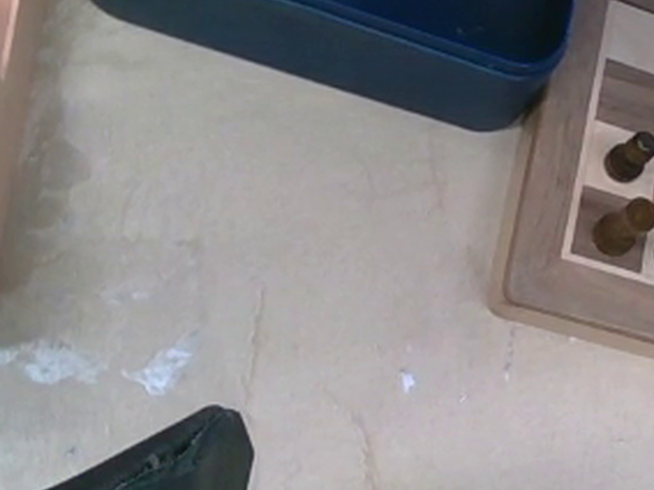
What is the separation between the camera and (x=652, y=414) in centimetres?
39.2

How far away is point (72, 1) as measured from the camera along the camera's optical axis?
41.2cm

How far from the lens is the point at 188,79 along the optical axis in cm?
40.9

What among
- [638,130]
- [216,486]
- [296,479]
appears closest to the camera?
[216,486]

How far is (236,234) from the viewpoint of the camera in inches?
15.51

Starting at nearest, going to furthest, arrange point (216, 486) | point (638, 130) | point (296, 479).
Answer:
point (216, 486) < point (296, 479) < point (638, 130)

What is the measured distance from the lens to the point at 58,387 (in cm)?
37.2

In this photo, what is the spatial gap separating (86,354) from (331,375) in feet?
0.279

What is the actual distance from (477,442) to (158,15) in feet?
0.661

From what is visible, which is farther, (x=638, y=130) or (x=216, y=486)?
(x=638, y=130)

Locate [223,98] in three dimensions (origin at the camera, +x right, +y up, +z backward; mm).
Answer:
(-38, 57, -408)

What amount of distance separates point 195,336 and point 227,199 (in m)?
0.054

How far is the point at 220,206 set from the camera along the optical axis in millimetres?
397

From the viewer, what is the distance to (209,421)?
0.141 m

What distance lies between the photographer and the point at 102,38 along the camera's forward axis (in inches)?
16.12

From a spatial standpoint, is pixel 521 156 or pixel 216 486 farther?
pixel 521 156

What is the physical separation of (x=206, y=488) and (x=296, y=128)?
0.933 feet

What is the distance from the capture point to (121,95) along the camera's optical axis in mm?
404

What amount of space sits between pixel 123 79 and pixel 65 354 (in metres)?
0.106

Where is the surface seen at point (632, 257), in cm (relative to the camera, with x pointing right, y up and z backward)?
(12.1, -0.5, -38.4)

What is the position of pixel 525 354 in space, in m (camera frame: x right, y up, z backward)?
(0.080, -0.044, -0.394)

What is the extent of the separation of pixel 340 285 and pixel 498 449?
0.088 meters
